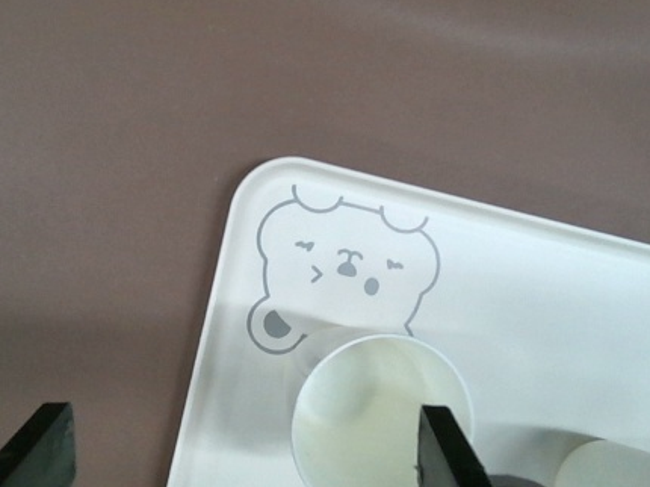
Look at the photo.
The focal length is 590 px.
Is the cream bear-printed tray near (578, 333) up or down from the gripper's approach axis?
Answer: down
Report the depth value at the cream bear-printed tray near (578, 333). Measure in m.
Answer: 0.337
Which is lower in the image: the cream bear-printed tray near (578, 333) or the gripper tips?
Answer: the gripper tips
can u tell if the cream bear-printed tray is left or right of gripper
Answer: right
